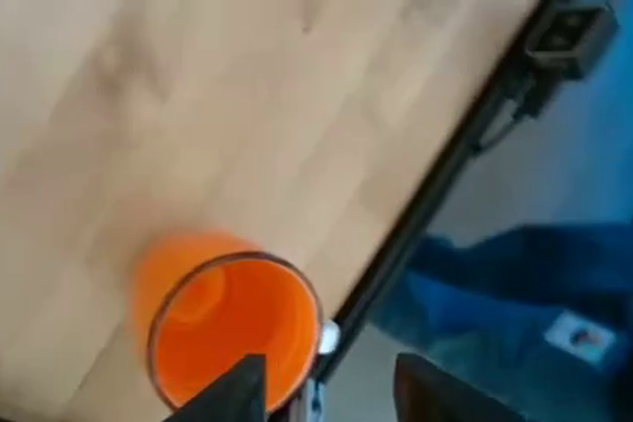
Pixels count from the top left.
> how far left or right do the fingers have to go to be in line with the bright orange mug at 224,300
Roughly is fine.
Left by 5 centimetres.
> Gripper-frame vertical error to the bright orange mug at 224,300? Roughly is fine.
Down by 7 centimetres.
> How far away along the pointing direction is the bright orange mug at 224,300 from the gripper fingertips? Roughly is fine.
About 22 centimetres.
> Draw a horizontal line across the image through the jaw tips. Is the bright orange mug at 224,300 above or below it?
Above.
